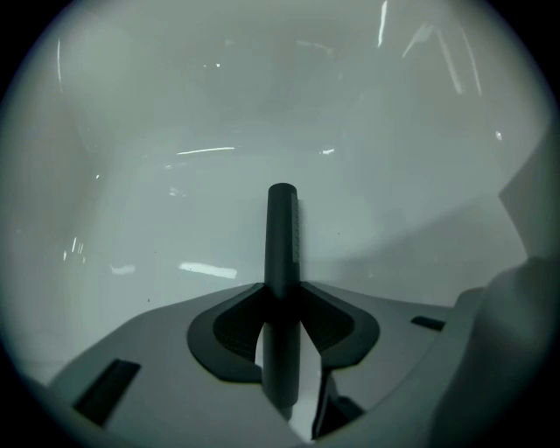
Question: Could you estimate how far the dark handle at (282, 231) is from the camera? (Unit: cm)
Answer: 10.5 centimeters

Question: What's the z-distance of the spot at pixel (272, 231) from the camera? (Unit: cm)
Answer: 10.7 centimeters

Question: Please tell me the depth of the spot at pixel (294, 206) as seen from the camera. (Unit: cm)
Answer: 11.3 centimeters

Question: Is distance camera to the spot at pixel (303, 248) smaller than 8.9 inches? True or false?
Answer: true

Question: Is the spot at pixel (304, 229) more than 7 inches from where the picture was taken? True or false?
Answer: false

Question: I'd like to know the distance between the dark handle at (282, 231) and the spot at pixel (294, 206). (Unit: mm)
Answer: 25 millimeters

